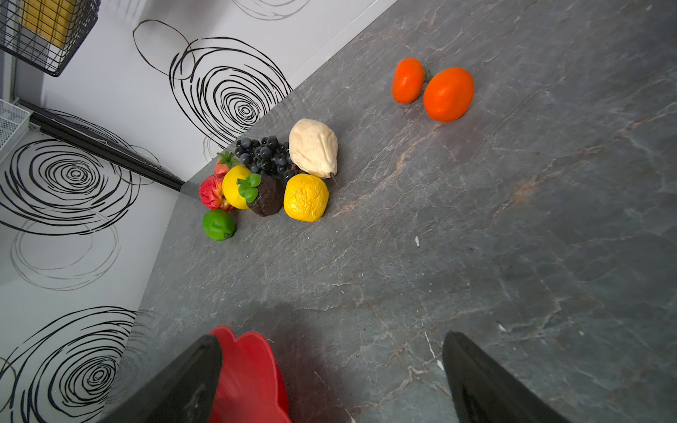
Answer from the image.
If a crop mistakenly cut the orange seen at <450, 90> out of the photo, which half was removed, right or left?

Right.

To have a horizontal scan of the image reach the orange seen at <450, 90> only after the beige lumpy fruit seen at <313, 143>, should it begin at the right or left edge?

Left.

